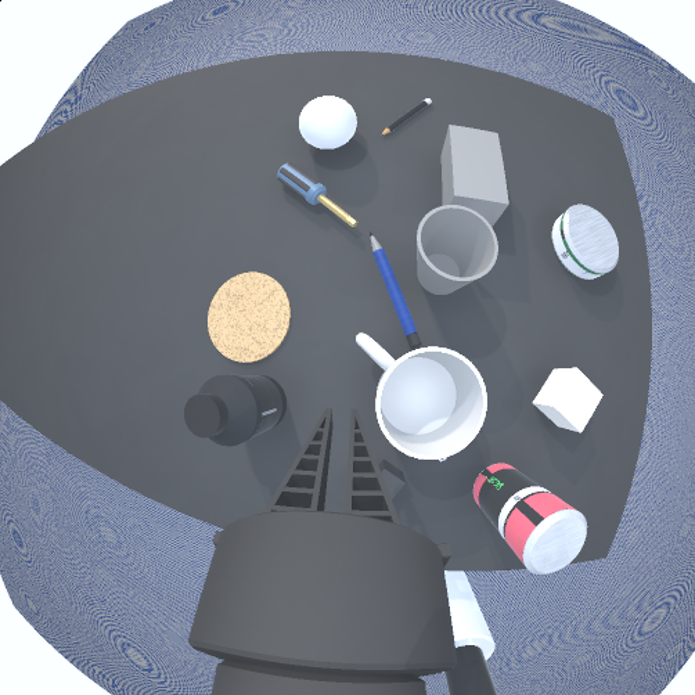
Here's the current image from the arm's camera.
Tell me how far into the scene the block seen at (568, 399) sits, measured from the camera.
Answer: Roughly 0.234 meters.
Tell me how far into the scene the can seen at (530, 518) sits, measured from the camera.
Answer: Roughly 0.162 meters.
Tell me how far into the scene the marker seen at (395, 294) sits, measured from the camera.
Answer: Roughly 0.290 meters.
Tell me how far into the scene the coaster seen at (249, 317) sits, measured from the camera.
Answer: Roughly 0.311 meters.
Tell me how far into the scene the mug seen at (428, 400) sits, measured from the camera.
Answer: Roughly 0.287 meters.
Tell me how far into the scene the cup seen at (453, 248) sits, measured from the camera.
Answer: Roughly 0.280 meters.
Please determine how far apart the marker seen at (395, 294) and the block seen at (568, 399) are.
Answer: Roughly 0.194 meters.
